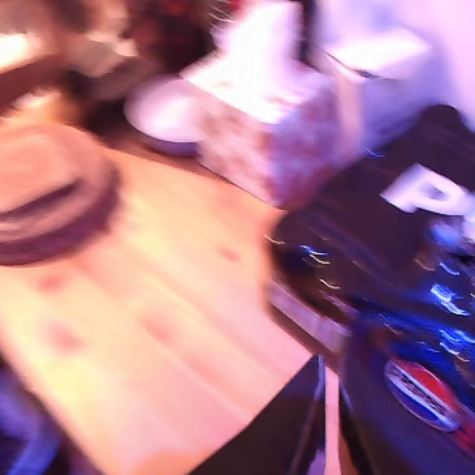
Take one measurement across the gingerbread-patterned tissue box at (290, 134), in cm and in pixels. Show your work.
Physical span ≈ 15.3 cm
Endpoints: (201, 125), (338, 139)
Span in the image = √((338 − 201)² + (139 − 125)²) = 138 px
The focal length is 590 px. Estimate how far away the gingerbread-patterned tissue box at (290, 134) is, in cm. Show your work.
Distance from the camera = focal length × physical span ÷ span in the image = 590 × 15.3 ÷ 138 = 65.4 cm
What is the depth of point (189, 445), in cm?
49.8
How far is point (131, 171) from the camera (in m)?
0.701
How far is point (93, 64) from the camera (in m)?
0.749
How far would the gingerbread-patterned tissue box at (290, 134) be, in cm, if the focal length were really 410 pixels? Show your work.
Distance from the camera = focal length × physical span ÷ span in the image = 410 × 15.3 ÷ 138 = 45.5 cm
